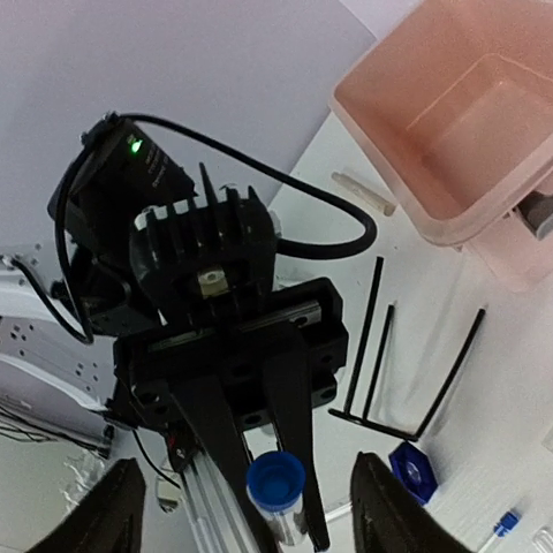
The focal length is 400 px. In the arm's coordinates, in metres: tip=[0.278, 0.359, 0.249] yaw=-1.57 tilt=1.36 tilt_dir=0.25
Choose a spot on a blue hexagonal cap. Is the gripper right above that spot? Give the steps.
Blue hexagonal cap: at (410, 463)
Where the gripper would land: (512, 504)
Error right in the picture ≈ -0.064 m
Error up in the picture ≈ 0.057 m
Picture right, in the arm's axes = (cos(yaw), sin(yaw)) = (cos(-1.57), sin(-1.57)) = (0.001, -1.000)
Picture up, in the arm's axes = (-sin(yaw), cos(yaw)) = (1.000, 0.001)
Move = error right × picture right + error up × picture up = -0.064 × (0.001, -1.000) + 0.057 × (1.000, 0.001) = (0.057, 0.064) m
New position = tip + move = (0.278, 0.359) + (0.057, 0.064) = (0.335, 0.423) m
Length of the move = √(0.057² + 0.064²) = 0.086 m
Lined up (within 0.02 m)? 0.086 ≥ 0.02, so no
